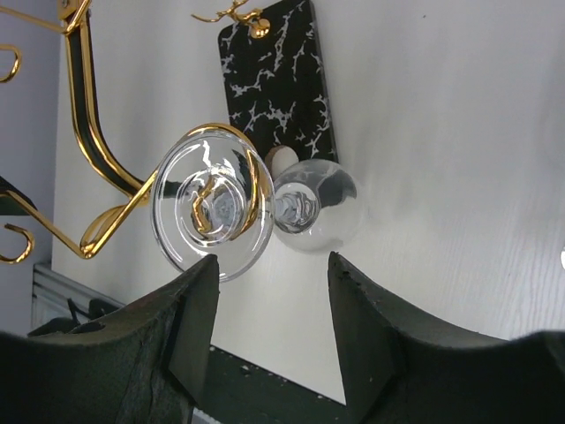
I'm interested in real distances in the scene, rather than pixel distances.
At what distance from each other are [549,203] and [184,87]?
49.3cm

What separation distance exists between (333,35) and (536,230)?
1.024ft

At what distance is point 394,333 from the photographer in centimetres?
7.0

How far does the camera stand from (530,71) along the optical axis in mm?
333

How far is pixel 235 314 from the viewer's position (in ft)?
1.705

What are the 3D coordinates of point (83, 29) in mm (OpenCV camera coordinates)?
(-129, -120, 222)

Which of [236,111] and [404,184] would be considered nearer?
[404,184]

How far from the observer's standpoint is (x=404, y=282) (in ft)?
1.319

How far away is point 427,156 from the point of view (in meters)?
0.381

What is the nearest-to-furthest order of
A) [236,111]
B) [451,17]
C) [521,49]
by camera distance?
[521,49] < [451,17] < [236,111]

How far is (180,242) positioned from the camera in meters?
0.169

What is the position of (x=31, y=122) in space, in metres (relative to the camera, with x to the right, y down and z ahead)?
(-0.513, -0.189, 0.698)

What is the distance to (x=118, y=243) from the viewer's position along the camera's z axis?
2.068 feet

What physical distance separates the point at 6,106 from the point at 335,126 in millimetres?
646

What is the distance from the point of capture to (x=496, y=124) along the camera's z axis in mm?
349

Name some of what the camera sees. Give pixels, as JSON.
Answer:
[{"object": "wine glass", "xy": [213, 203]}]

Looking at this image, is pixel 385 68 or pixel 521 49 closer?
pixel 521 49

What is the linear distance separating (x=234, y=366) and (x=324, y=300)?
0.624 feet
